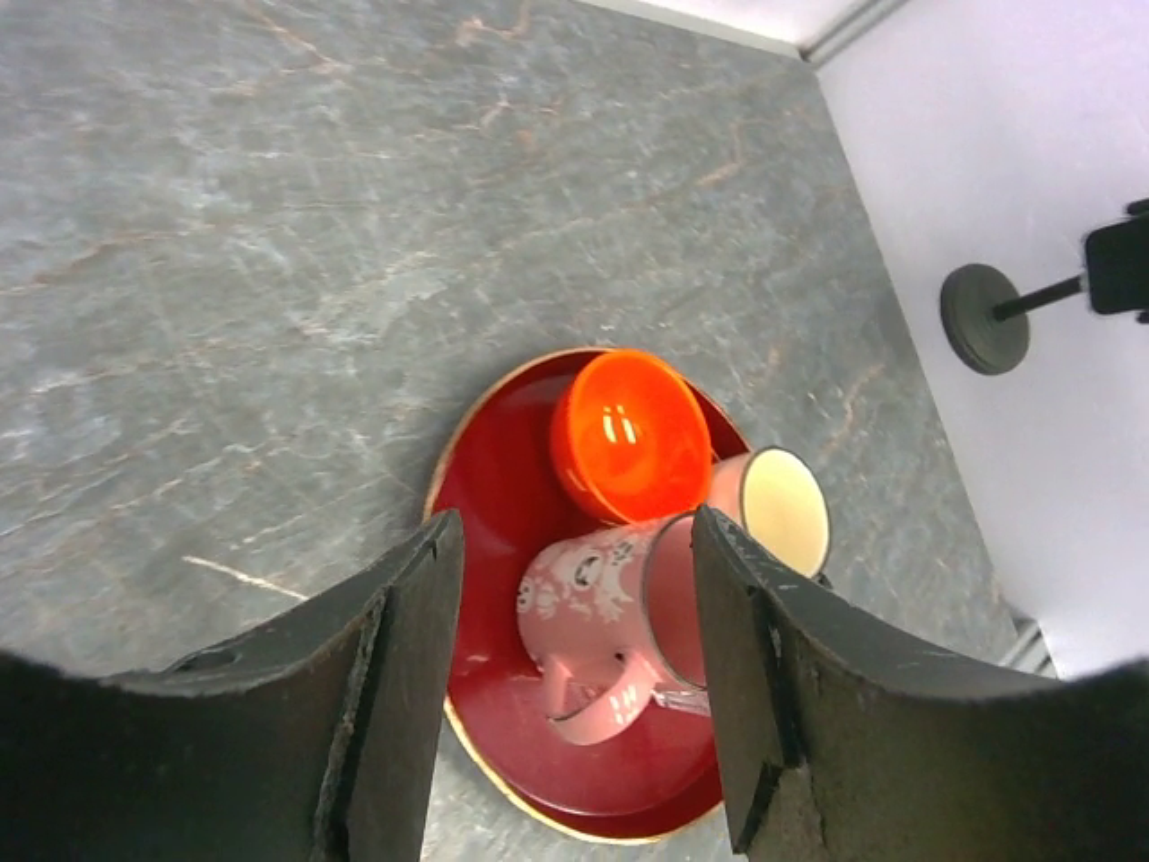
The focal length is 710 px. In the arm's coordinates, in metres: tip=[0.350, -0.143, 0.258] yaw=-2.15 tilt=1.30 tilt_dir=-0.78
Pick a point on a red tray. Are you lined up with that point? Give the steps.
Red tray: at (640, 785)
Going straight down, the gripper lands at: (293, 618)
Error right in the image ≈ 0.214 m
Error up in the image ≈ -0.088 m
Image right, in the arm's axes = (cos(yaw), sin(yaw)) = (cos(-2.15), sin(-2.15)) = (-0.547, -0.837)
Image up, in the arm's axes = (-sin(yaw), cos(yaw)) = (0.837, -0.547)
Move = error right × image right + error up × image up = 0.214 × (-0.547, -0.837) + (-0.088) × (0.837, -0.547) = (-0.191, -0.131) m
Goal = tip + move = (0.350, -0.143) + (-0.191, -0.131) = (0.159, -0.274) m
Length of the move = √((-0.191)² + (-0.131)²) = 0.232 m
Lined up (within 0.02 m)? 0.232 ≥ 0.02, so no
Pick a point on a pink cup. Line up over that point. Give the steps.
Pink cup: at (607, 615)
Going straight down, the gripper lands at: (293, 618)
Error right in the image ≈ 0.123 m
Error up in the image ≈ 0.000 m
Image right, in the arm's axes = (cos(yaw), sin(yaw)) = (cos(-2.15), sin(-2.15)) = (-0.547, -0.837)
Image up, in the arm's axes = (-sin(yaw), cos(yaw)) = (0.837, -0.547)
Move = error right × image right + error up × image up = 0.123 × (-0.547, -0.837) + 0.000 × (0.837, -0.547) = (-0.067, -0.103) m
Goal = tip + move = (0.350, -0.143) + (-0.067, -0.103) = (0.283, -0.246) m
Length of the move = √((-0.067)² + (-0.103)²) = 0.123 m
Lined up before the move (within 0.02 m)? 0.123 ≥ 0.02, so no
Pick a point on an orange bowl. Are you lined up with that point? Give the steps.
Orange bowl: at (629, 426)
Going straight down, the gripper lands at: (293, 618)
Error right in the image ≈ 0.182 m
Error up in the image ≈ 0.126 m
Image right, in the arm's axes = (cos(yaw), sin(yaw)) = (cos(-2.15), sin(-2.15)) = (-0.547, -0.837)
Image up, in the arm's axes = (-sin(yaw), cos(yaw)) = (0.837, -0.547)
Move = error right × image right + error up × image up = 0.182 × (-0.547, -0.837) + 0.126 × (0.837, -0.547) = (0.006, -0.221) m
Goal = tip + move = (0.350, -0.143) + (0.006, -0.221) = (0.356, -0.364) m
Length of the move = √(0.006² + (-0.221)²) = 0.221 m
Lined up (within 0.02 m)? 0.221 ≥ 0.02, so no
